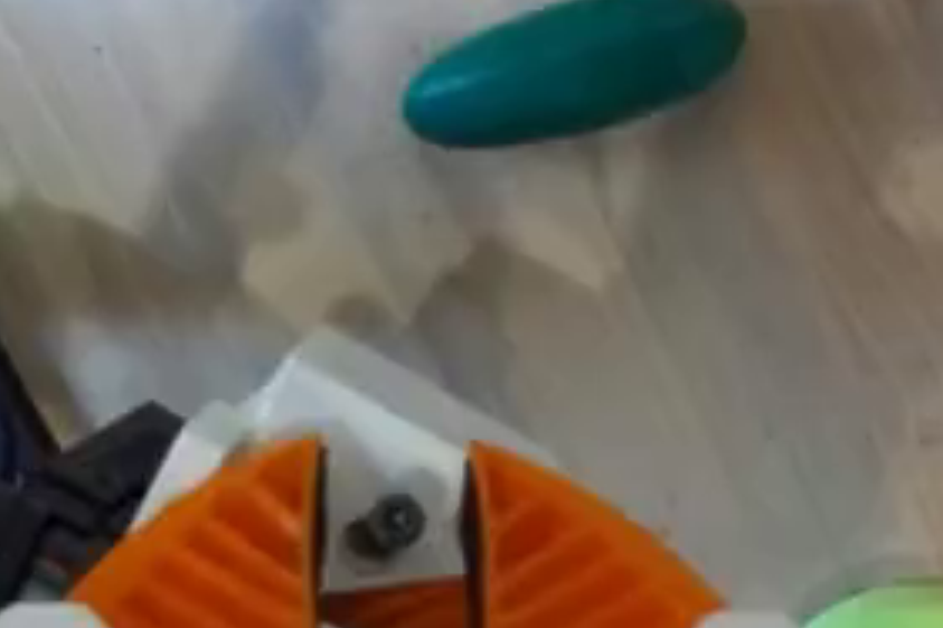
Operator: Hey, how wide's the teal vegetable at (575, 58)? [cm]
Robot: ~3.3 centimeters
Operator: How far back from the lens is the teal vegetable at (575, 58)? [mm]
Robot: ~307 millimeters
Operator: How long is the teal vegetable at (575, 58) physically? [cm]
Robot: ~8.9 centimeters
